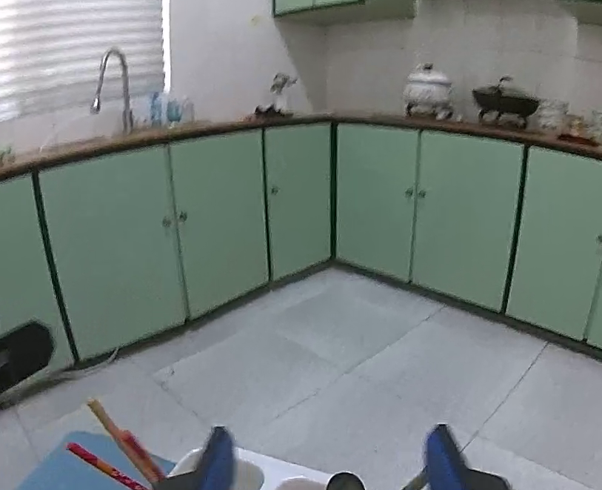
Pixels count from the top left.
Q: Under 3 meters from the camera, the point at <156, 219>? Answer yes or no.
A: yes
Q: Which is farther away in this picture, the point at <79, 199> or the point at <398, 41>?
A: the point at <398, 41>
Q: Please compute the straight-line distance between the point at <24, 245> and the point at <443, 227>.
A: 1.58 meters
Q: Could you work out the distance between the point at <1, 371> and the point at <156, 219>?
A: 1.51 meters
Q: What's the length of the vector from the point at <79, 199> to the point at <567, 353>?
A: 1.83 meters
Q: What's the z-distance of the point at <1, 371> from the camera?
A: 0.12 meters
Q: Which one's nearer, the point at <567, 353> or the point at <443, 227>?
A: the point at <567, 353>
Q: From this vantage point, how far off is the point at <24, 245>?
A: 1.25 meters
